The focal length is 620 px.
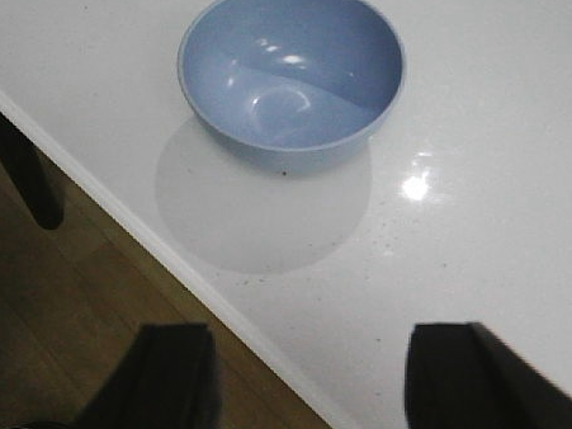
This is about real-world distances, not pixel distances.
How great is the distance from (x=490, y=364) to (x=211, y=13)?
0.331 m

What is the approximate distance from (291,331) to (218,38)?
0.618ft

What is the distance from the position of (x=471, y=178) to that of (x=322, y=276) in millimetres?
118

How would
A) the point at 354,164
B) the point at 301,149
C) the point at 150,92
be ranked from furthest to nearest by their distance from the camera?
1. the point at 150,92
2. the point at 354,164
3. the point at 301,149

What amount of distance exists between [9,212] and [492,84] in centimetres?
108.9

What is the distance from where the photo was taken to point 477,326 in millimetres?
108

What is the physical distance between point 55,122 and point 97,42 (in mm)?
74

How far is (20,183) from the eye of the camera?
1099 mm

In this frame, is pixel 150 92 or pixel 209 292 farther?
pixel 150 92

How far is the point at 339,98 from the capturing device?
414 millimetres

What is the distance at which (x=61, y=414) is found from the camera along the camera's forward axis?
1.078 metres

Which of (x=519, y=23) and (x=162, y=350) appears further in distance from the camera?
(x=519, y=23)

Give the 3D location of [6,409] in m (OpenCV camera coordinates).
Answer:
(-0.472, 0.329, 1.082)

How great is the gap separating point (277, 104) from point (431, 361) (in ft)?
1.082

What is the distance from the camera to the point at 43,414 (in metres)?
1.079

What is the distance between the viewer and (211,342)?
108mm

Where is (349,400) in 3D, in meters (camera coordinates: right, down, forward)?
(0.033, 0.097, 0.327)

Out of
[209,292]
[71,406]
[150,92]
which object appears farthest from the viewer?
[71,406]

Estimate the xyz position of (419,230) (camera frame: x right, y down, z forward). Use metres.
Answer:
(0.081, 0.010, 0.376)

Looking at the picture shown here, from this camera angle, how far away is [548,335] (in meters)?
0.345

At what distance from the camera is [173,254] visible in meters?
0.370

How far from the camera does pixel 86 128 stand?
41.3cm

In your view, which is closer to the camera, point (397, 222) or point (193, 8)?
point (397, 222)
